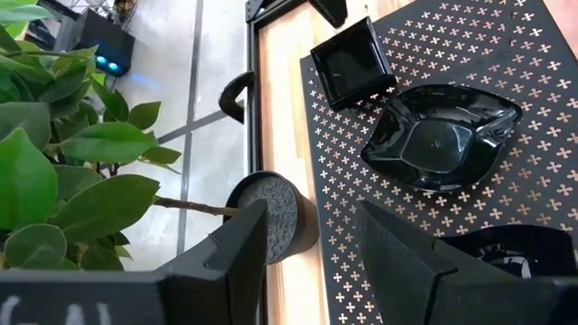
Query: Looking at this photo, what's the depth of the surface at 284,143? I need it in centimetres. Roughly is fine. Number only.
Result: 51
Query: How far does the camera sit from the surface at 293,158? I need it in centimetres. Roughly is fine. Number only.
Result: 49
Query: What's the depth to the surface at 545,47? I need it in centimetres. Roughly is fine. Number only.
Result: 22
